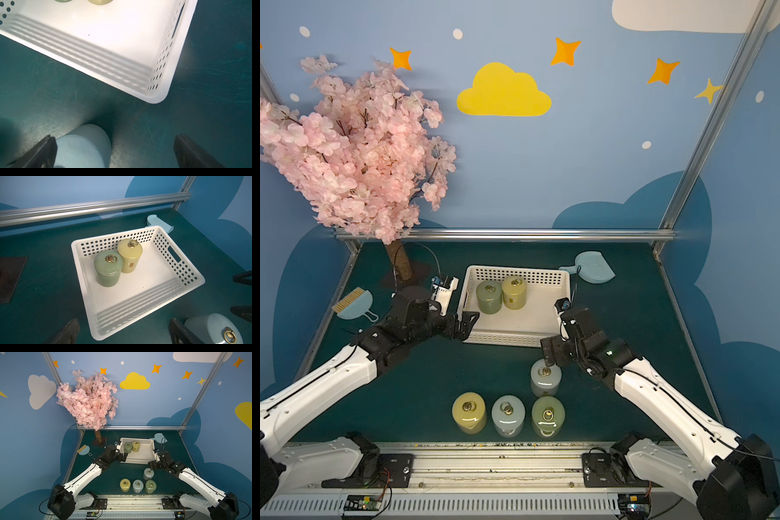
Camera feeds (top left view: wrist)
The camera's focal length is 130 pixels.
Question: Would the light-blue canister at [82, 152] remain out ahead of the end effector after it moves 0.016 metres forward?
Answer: Yes.

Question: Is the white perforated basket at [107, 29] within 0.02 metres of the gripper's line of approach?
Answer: No.

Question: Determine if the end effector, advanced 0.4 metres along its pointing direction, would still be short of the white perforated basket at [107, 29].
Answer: No.

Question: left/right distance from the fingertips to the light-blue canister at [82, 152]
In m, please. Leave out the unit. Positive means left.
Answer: 0.03

